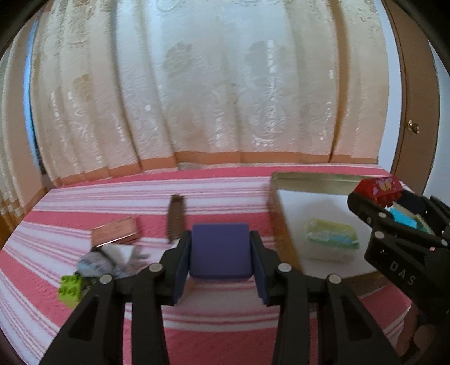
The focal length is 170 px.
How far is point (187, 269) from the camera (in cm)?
9.2
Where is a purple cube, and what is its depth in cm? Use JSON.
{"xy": [220, 254], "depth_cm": 10.0}
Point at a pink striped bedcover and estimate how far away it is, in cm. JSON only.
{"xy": [84, 196], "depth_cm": 32.3}
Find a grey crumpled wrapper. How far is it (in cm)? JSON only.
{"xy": [107, 262], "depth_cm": 13.4}
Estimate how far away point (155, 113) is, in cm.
32.0
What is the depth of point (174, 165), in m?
0.401
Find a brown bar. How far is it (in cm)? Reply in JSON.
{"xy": [176, 218], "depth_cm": 23.7}
